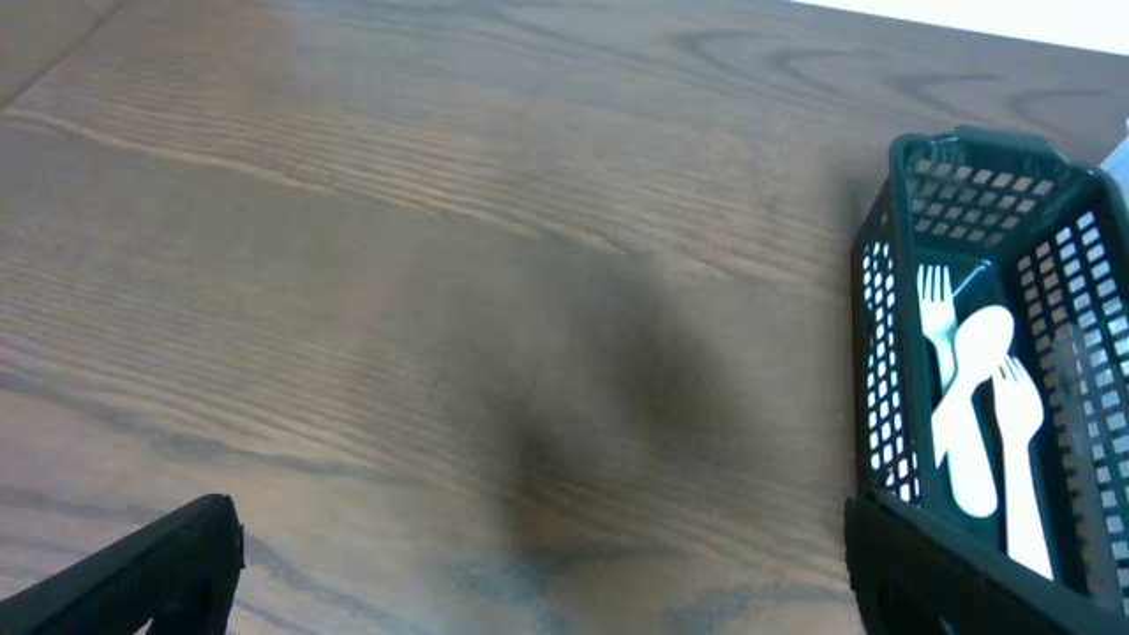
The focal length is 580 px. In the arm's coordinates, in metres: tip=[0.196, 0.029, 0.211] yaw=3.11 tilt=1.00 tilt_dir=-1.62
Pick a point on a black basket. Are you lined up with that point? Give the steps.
Black basket: at (997, 210)
Where the gripper would land if lowered vertically: (549, 613)
Offset right in the image ≈ 0.282 m
Offset up in the image ≈ 0.231 m
Image right, in the arm's axes = (cos(yaw), sin(yaw)) = (cos(3.11), sin(3.11)) = (-1.000, 0.032)
Image up, in the arm's axes = (-sin(yaw), cos(yaw)) = (-0.032, -1.000)
Move = offset right × image right + offset up × image up = 0.282 × (-1.000, 0.032) + 0.231 × (-0.032, -1.000) = (-0.289, -0.222) m
New position = tip + move = (0.196, 0.029) + (-0.289, -0.222) = (-0.093, -0.193) m
Length of the move = √((-0.289)² + (-0.222)²) = 0.364 m
Lined up (within 0.02 m)? 0.364 ≥ 0.02, so no
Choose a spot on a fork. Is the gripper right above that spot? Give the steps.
Fork: at (1013, 387)
Where the gripper would land if lowered vertically: (549, 613)
Offset right in the image ≈ 0.271 m
Offset up in the image ≈ 0.121 m
Image right, in the arm's axes = (cos(yaw), sin(yaw)) = (cos(3.11), sin(3.11)) = (-1.000, 0.032)
Image up, in the arm's axes = (-sin(yaw), cos(yaw)) = (-0.032, -1.000)
Move = offset right × image right + offset up × image up = 0.271 × (-1.000, 0.032) + 0.121 × (-0.032, -1.000) = (-0.275, -0.112) m
New position = tip + move = (0.196, 0.029) + (-0.275, -0.112) = (-0.079, -0.083) m
Length of the move = √((-0.275)² + (-0.112)²) = 0.297 m
Lined up (within 0.02 m)? 0.297 ≥ 0.02, so no
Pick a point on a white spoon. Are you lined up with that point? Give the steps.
White spoon: at (981, 343)
Where the gripper would land if lowered vertically: (549, 613)
Offset right in the image ≈ 0.260 m
Offset up in the image ≈ 0.148 m
Image right, in the arm's axes = (cos(yaw), sin(yaw)) = (cos(3.11), sin(3.11)) = (-1.000, 0.032)
Image up, in the arm's axes = (-sin(yaw), cos(yaw)) = (-0.032, -1.000)
Move = offset right × image right + offset up × image up = 0.260 × (-1.000, 0.032) + 0.148 × (-0.032, -1.000) = (-0.265, -0.140) m
New position = tip + move = (0.196, 0.029) + (-0.265, -0.140) = (-0.069, -0.111) m
Length of the move = √((-0.265)² + (-0.140)²) = 0.300 m
Lined up (within 0.02 m)? 0.300 ≥ 0.02, so no
